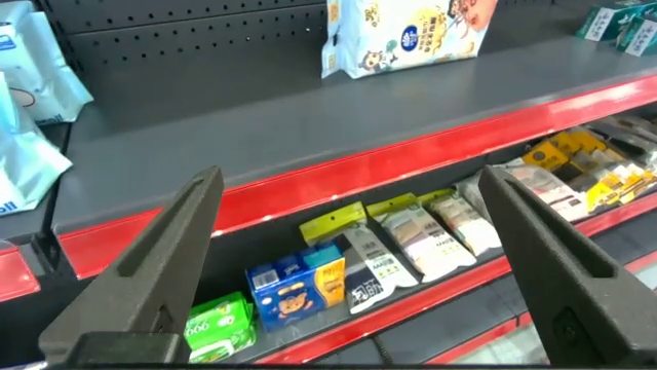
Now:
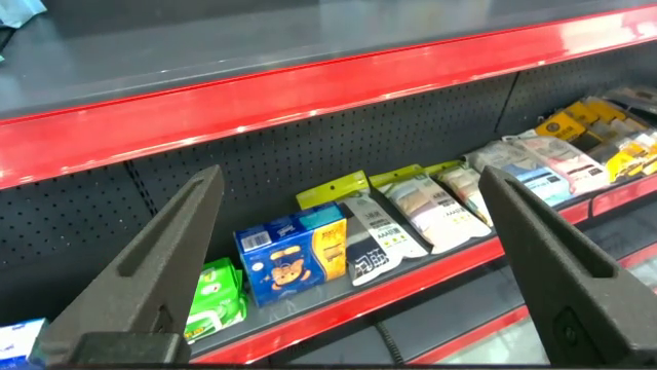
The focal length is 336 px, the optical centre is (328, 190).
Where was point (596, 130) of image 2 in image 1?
[578, 160]
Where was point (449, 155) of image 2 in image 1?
[441, 183]
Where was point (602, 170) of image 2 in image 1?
[580, 200]
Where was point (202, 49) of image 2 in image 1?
[227, 148]
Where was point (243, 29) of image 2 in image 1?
[259, 121]
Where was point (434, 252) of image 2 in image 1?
[425, 280]
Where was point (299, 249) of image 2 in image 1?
[303, 284]
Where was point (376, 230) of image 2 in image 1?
[371, 261]
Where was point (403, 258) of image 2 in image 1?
[396, 287]
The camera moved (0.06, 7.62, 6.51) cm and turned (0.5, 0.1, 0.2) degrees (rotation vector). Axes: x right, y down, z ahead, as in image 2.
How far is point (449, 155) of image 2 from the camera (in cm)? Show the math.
In image 1: (441, 183)
Lens distortion: small
Without the rotation = (441, 183) rotated by (-0.5, -0.1, -0.2) degrees = (440, 186)
Disparity in y = 186 − 155 = 31 px
Pixels from centre = 186 − 190 = -4 px
Depth = (focal length × move down − pixels from centre × move ahead) / disparity = (336 × 7.62 − (-4) × 6.51) / 31 = (2560.32 − (-26.04)) / 31 = 2586.36 / 31 = 83.4 cm
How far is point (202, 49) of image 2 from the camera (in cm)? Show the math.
In image 1: (227, 148)
Lens distortion: small
Without the rotation = (227, 148) rotated by (-0.5, -0.1, -0.2) degrees = (226, 151)
Disparity in y = 151 − 49 = 102 px
Pixels from centre = 151 − 190 = -39 px
Depth = (focal length × move down − pixels from centre × move ahead) / disparity = (336 × 7.62 − (-39) × 6.51) / 102 = (2560.32 − (-253.89)) / 102 = 2814.21 / 102 = 27.6 cm
